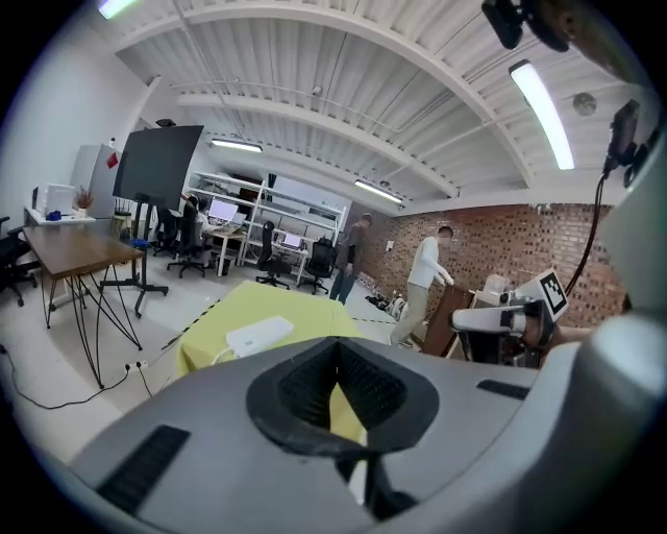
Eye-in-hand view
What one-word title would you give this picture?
Workspace

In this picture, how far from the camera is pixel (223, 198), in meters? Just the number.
3.04

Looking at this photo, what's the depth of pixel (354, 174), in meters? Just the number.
3.63

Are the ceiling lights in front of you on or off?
The ceiling lights are on.

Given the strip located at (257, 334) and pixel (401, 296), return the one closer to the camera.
strip located at (257, 334)

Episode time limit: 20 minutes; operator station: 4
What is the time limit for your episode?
The episode time limit is 20 minutes.

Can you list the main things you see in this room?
I see a wooden table with thin metal legs, a table with a yellow-green cover, office chairs, desks with monitors, white shelves, a large dark screen on a stand, a brick wall and a few people.

